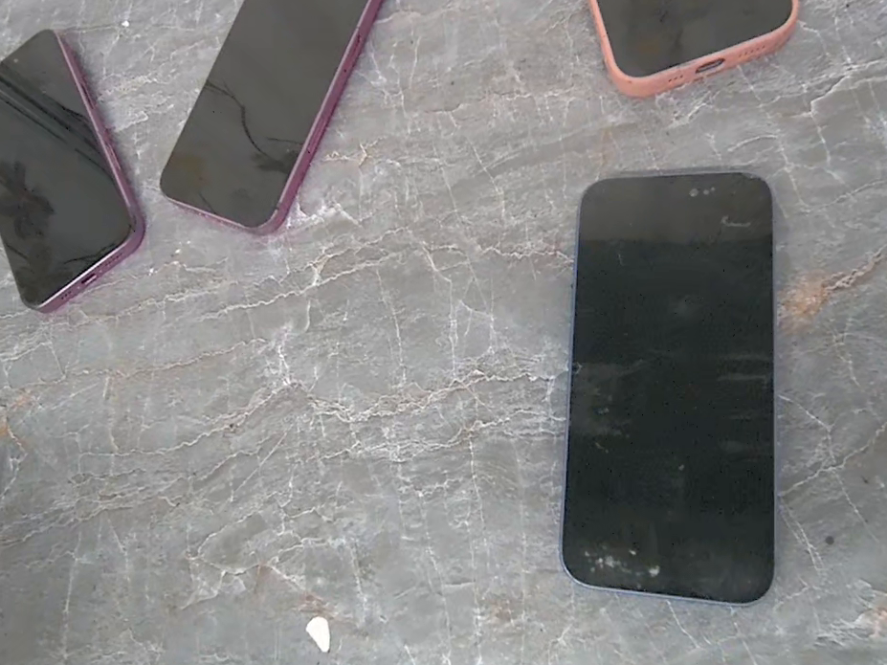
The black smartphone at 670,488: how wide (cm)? 6.8 centimeters
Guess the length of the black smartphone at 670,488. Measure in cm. 14.4 centimeters
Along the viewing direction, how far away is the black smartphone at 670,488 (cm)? 22.6 centimeters
